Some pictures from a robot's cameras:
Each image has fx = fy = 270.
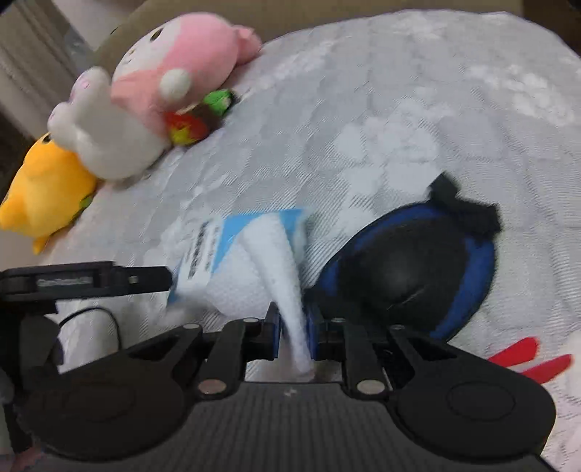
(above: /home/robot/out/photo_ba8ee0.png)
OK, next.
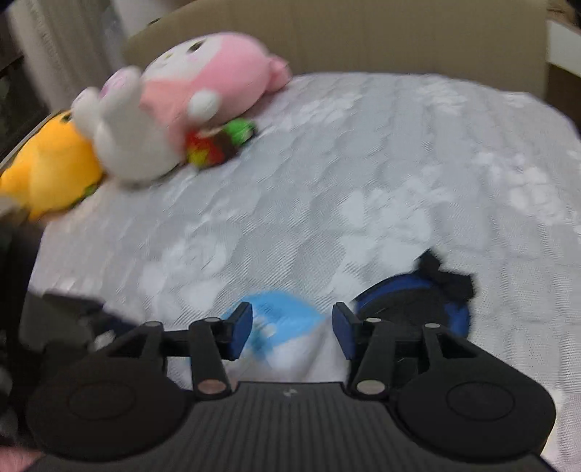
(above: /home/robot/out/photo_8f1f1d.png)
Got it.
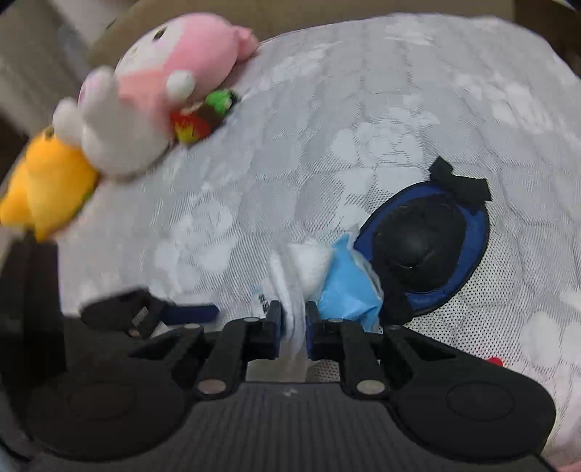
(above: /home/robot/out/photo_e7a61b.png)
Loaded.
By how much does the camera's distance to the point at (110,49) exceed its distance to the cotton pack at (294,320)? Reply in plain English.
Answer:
About 47.5 cm.
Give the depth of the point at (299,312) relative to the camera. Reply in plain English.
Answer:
Approximately 13.0 cm.
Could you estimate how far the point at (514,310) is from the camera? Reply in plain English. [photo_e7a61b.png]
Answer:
The depth is 15.6 cm.
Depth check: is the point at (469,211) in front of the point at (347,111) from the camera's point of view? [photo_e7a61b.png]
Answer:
yes
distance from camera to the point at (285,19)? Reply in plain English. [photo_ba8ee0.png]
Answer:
52.0 cm.
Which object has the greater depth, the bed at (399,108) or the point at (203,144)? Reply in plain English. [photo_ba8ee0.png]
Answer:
Looks like the point at (203,144).
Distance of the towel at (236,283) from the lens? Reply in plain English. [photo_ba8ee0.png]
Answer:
The depth is 15.6 cm.
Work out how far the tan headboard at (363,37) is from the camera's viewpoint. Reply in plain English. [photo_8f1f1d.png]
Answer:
It's roughly 51.6 cm from the lens.
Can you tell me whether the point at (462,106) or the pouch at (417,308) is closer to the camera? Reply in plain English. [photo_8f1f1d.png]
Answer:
The pouch at (417,308), by the look of it.
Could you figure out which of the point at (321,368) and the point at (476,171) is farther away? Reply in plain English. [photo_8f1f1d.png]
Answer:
The point at (476,171) is more distant.
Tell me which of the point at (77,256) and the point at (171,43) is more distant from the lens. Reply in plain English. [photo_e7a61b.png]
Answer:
The point at (77,256) is the more distant one.
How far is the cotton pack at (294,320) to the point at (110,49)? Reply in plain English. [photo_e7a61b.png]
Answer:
It comes to 110.4 cm.
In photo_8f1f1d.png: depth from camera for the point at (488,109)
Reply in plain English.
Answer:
It's 37.7 cm away.
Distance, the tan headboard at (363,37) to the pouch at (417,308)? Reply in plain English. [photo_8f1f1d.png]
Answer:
~67.1 cm
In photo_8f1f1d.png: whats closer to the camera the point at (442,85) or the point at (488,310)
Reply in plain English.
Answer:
Going with the point at (488,310).
